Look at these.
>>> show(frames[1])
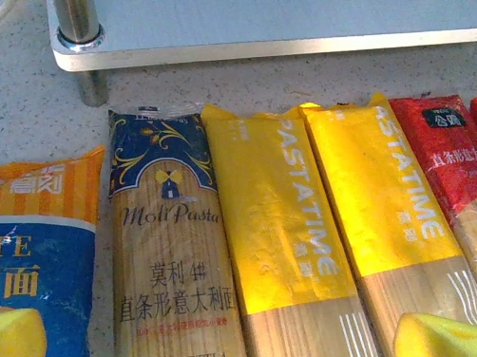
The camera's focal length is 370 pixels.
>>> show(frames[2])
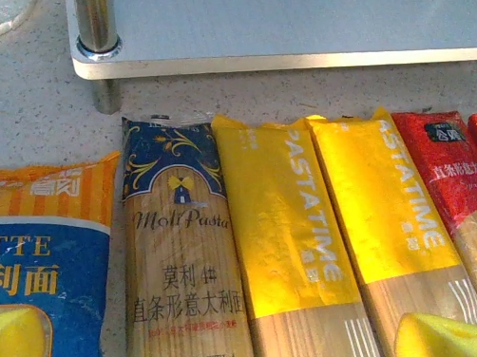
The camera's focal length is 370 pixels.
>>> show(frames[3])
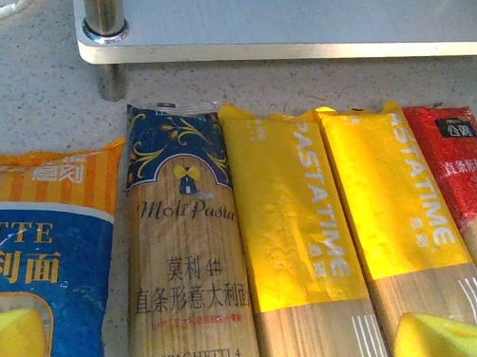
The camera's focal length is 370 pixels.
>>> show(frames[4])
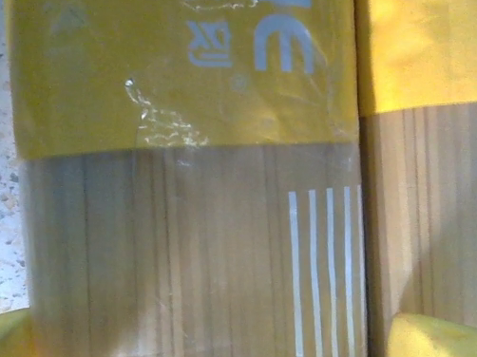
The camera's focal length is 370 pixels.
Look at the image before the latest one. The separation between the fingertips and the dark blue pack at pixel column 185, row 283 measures 12.7 centimetres.
